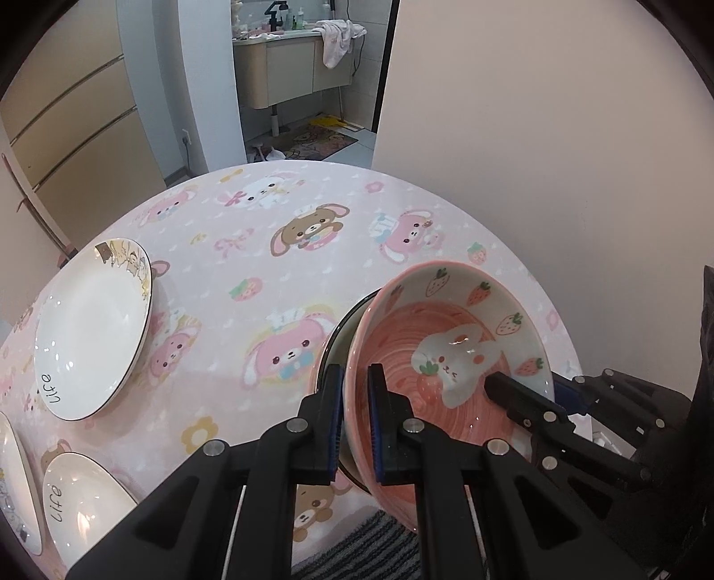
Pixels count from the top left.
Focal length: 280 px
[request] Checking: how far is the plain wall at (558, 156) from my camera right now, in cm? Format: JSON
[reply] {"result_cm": 26.5}
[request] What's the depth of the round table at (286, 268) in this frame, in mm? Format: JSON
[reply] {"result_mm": 252}
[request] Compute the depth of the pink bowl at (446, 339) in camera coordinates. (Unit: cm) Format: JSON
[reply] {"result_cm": 15.0}
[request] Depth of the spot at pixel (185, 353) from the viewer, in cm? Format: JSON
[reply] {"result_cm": 20.1}
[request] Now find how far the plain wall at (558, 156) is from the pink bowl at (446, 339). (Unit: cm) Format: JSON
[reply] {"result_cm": 34.1}
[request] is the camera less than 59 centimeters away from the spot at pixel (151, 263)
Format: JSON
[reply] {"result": true}
